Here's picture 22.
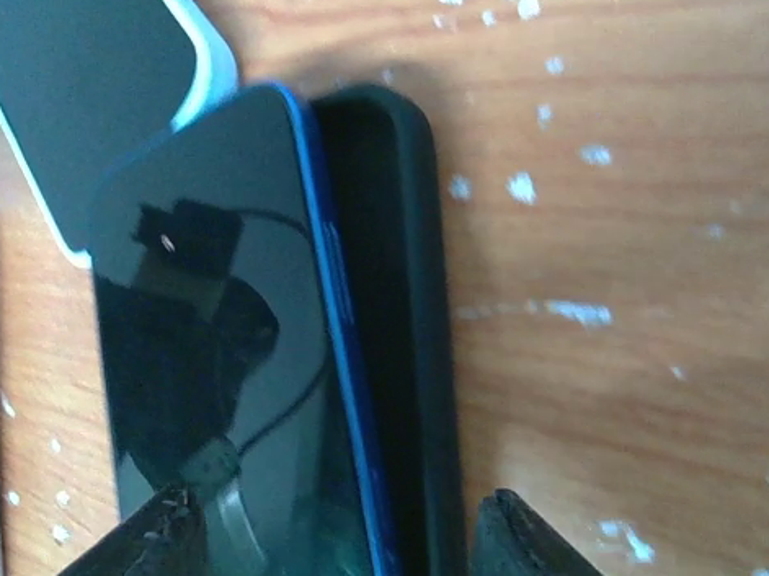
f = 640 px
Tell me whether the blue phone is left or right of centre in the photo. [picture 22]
left
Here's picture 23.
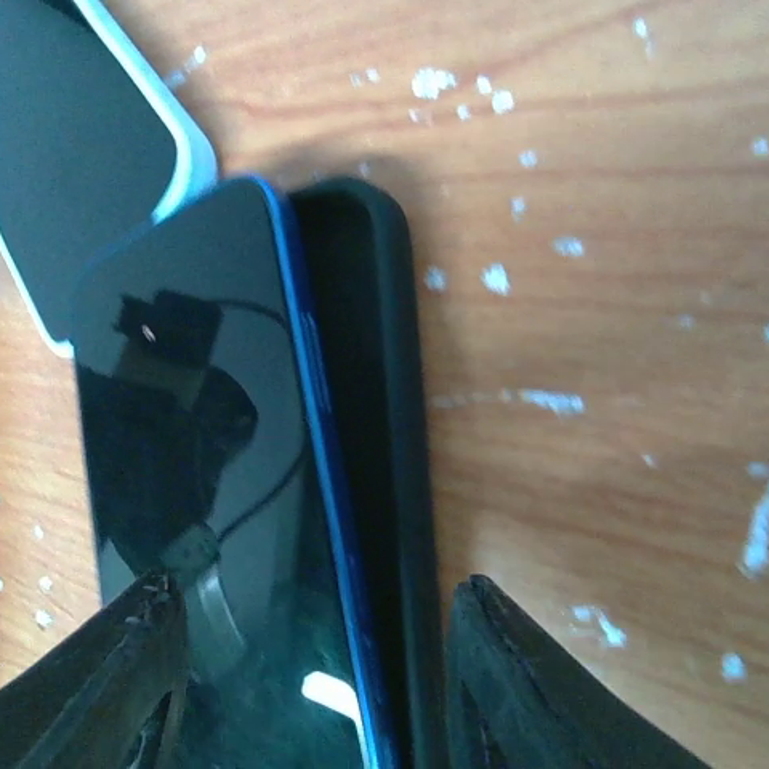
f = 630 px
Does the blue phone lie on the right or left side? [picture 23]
left
